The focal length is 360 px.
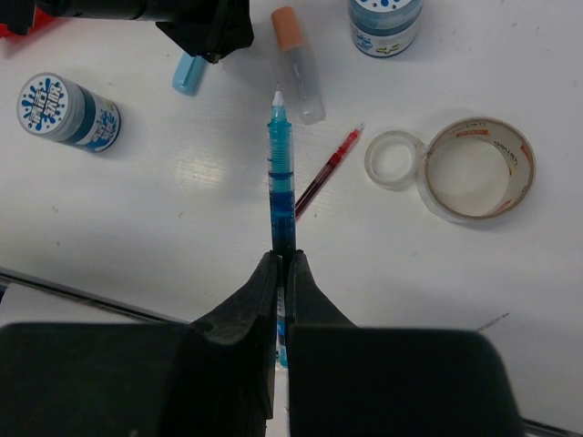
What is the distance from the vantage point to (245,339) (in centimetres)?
6.2

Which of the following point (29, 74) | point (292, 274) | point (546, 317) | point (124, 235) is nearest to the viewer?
point (292, 274)

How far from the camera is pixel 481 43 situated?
1.079 feet

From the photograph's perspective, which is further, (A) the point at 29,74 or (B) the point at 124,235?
(A) the point at 29,74

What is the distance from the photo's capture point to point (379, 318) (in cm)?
33.5

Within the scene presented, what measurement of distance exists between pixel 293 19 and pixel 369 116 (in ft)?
0.404

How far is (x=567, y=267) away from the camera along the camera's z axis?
30.5 cm

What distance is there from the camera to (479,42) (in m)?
0.329

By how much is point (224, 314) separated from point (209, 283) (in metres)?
0.302

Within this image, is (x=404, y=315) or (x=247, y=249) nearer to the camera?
(x=404, y=315)

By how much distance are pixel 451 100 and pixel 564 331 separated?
0.226 m

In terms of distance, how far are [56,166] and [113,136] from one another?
0.089 meters

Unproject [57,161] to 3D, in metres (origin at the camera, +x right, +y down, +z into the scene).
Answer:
(-0.286, -0.064, 0.418)

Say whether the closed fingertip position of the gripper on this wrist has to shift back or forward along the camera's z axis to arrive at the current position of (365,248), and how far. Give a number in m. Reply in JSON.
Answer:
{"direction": "forward", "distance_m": 0.192}

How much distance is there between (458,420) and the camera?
0.029m

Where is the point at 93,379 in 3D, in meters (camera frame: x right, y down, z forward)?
(-0.018, 0.014, 0.031)

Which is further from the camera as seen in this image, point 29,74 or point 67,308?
point 29,74

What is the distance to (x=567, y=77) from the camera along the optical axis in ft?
1.027

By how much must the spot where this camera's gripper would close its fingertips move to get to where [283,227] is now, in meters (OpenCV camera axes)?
(0.000, -0.015, -0.013)

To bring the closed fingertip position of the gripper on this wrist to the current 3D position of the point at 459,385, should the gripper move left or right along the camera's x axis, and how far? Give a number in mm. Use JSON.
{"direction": "right", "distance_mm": 20}

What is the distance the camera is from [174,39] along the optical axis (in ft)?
0.989

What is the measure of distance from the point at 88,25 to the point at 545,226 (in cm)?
53.3

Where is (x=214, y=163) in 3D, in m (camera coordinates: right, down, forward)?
(-0.090, -0.055, 0.377)

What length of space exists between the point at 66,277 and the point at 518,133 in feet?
1.576

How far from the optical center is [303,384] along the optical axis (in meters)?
0.030

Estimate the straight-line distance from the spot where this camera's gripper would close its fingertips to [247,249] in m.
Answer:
0.222

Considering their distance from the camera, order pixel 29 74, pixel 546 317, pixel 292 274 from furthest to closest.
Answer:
pixel 29 74, pixel 546 317, pixel 292 274
